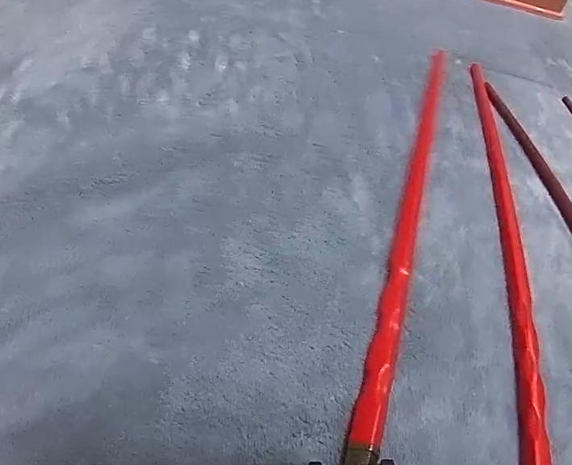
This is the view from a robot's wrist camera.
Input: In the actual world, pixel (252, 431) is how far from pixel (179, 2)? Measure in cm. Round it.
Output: 23
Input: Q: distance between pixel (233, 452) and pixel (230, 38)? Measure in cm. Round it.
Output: 19
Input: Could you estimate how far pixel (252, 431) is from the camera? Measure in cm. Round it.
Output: 12
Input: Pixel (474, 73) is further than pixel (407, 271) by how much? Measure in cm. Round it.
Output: 8
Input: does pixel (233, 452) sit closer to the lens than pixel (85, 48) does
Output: yes
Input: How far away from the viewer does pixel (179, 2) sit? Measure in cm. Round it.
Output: 25
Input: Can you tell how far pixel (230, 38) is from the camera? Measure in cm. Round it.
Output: 23
